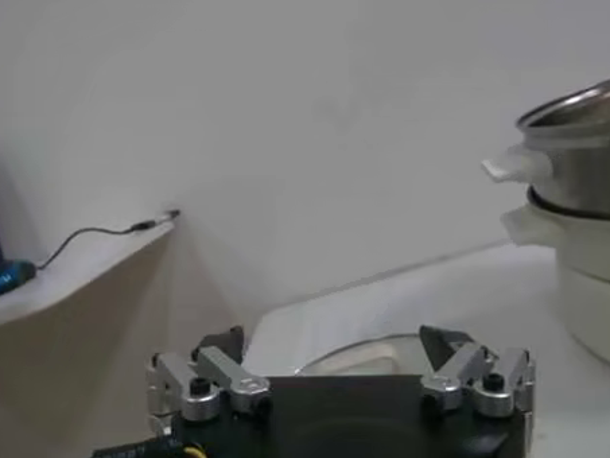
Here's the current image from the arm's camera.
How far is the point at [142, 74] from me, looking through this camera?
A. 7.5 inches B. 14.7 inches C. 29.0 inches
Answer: C
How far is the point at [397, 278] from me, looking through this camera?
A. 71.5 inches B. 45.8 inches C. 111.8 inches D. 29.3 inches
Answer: D
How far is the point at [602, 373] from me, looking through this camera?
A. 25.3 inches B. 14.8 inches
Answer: B
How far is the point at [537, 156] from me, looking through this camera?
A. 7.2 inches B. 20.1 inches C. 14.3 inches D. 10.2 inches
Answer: C
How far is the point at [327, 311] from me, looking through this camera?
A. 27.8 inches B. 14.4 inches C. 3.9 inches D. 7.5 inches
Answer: A
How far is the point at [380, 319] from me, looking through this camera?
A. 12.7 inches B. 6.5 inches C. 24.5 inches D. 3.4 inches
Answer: C
